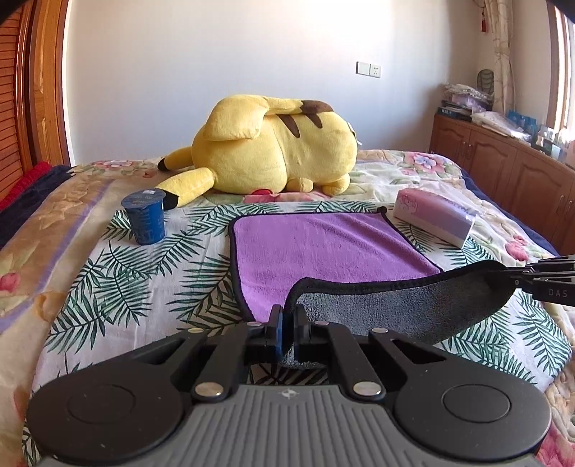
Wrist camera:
- the yellow plush toy at (273, 144) depth (inches): 21
- the leaf-print bedspread at (119, 287)–the yellow plush toy at (273, 144) distance (inches): 16
- far object the leaf-print bedspread at (119, 287) vs the surface at (147, 88): surface at (147, 88)
